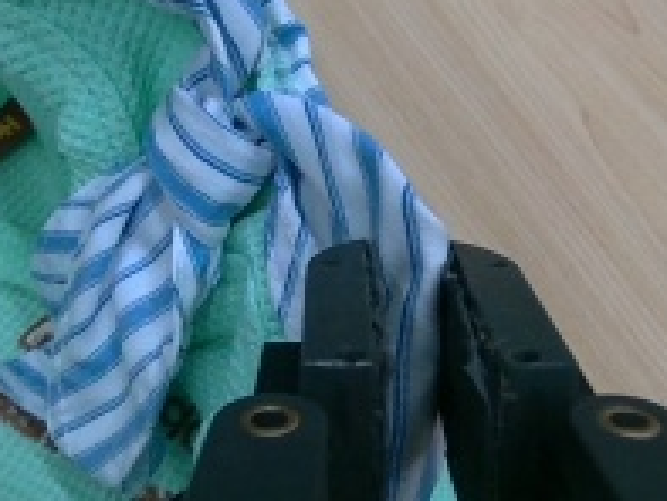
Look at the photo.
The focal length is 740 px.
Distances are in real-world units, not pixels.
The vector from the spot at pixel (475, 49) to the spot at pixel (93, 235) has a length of 17.4 centimeters.
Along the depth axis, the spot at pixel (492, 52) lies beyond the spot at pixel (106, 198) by 13.6 centimeters.
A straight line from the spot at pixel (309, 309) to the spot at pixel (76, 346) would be 4.6 centimeters long.
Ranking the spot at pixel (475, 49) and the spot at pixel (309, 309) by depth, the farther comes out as the spot at pixel (475, 49).
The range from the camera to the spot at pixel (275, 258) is 10.0 centimeters.
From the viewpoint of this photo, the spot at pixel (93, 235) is 11.2 centimeters away.
